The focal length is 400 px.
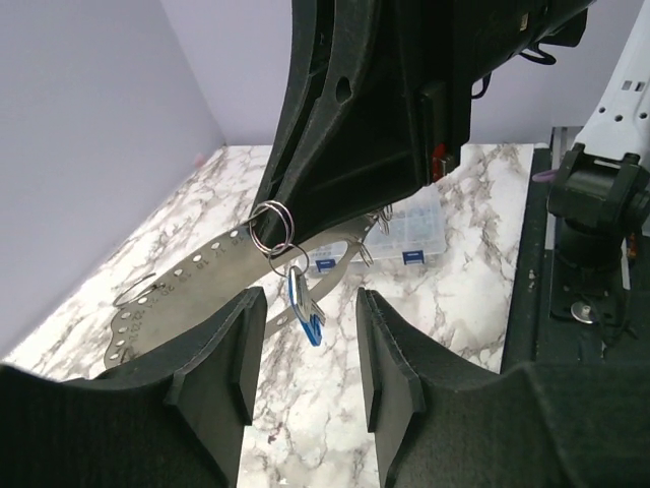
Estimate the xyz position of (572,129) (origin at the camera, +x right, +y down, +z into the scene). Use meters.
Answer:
(0.420, -0.205, 0.678)

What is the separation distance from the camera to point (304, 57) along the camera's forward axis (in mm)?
161

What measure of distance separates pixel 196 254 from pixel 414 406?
0.441 ft

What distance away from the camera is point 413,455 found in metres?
0.066

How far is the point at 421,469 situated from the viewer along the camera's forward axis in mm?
67

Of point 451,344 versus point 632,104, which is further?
point 451,344

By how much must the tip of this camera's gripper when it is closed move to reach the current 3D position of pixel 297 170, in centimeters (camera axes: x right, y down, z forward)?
(-0.6, -5.2, 1.7)

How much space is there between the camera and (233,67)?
86.2 cm

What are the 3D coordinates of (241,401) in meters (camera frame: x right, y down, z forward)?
(-0.025, 0.044, 0.115)

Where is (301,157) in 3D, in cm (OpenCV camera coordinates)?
(-1.1, -3.8, 16.5)

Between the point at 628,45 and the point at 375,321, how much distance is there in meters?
0.419

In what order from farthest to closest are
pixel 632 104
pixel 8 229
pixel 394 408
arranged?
pixel 8 229, pixel 632 104, pixel 394 408

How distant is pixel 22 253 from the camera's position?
64.6 cm

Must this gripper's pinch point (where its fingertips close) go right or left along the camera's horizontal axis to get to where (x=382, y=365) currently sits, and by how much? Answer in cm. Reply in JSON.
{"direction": "right", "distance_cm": 2.0}

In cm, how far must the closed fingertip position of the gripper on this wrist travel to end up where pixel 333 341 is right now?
36.0

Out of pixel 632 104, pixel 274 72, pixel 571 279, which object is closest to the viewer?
pixel 632 104

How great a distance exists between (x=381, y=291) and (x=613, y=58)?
0.494 metres

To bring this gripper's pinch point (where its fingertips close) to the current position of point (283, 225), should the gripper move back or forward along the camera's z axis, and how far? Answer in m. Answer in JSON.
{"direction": "forward", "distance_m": 0.027}

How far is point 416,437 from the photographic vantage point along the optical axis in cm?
6.3

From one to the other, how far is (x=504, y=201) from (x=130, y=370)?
0.613 m

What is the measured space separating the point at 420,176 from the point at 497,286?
36.1 centimetres

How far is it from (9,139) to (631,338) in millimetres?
871

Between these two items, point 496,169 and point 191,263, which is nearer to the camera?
point 191,263

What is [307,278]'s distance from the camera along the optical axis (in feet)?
1.916

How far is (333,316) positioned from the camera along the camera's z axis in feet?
1.719

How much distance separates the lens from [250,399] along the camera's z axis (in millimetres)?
127

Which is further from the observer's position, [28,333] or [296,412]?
[28,333]
